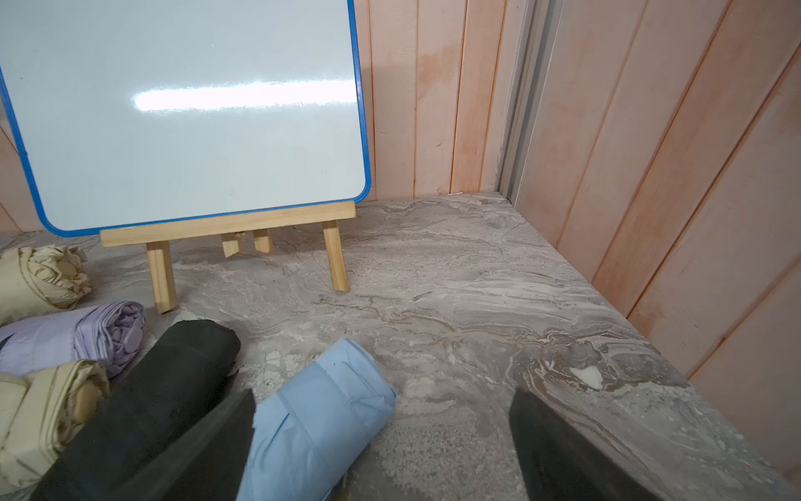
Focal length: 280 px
With the gripper as reference, the wooden easel at pixel (154, 235) sits to the left.
As far as I can tell, the wooden easel at pixel (154, 235) is 24.7 cm from the camera.
